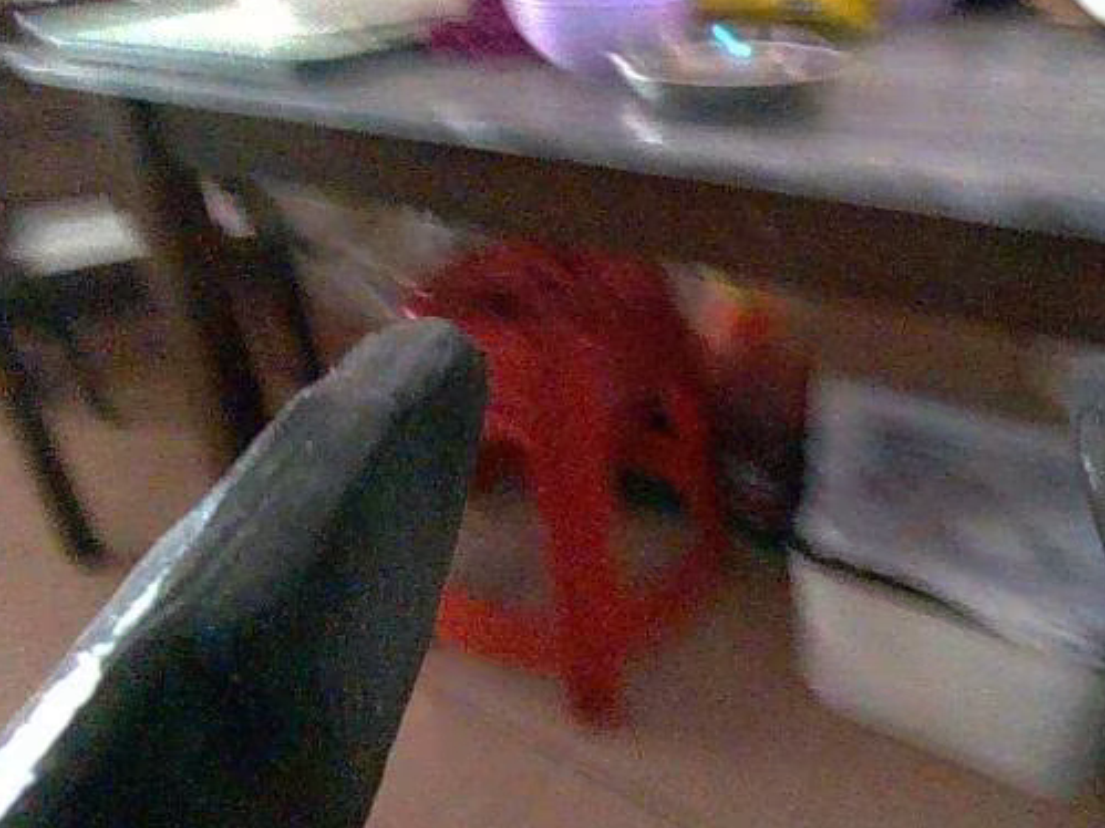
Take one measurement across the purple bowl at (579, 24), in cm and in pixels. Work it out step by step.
True size ~ 12.8 cm
Opposite edges: (516, 27), (686, 21)
Apparent size = sqrt((686 - 516)**2 + (27 - 21)**2) = 170 px
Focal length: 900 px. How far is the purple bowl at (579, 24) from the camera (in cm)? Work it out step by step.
Depth = focal length * true size / apparent size = 900 * 12.8 / 170 = 67.8 cm
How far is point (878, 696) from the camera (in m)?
0.959
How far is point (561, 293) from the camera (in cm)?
92.7
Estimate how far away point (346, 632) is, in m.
0.068
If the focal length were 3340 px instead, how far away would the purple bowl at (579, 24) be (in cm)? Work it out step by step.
Depth = focal length * true size / apparent size = 3340 * 12.8 / 170 = 251.5 cm
